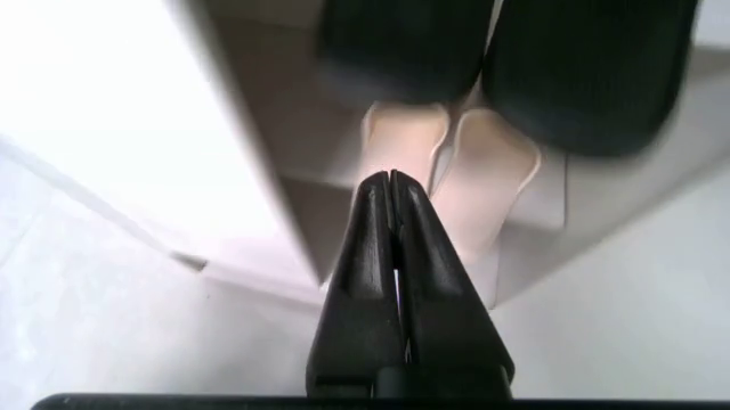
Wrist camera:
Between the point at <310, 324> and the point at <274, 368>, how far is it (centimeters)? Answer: Approx. 9.8cm
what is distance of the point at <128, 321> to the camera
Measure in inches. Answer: Approx. 27.6in
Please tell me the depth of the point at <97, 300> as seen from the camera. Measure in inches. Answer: Approx. 28.6in
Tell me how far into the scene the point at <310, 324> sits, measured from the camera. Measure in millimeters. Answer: Approx. 669mm
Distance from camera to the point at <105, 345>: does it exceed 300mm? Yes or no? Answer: Yes
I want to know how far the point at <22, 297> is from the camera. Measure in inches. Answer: Approx. 29.0in
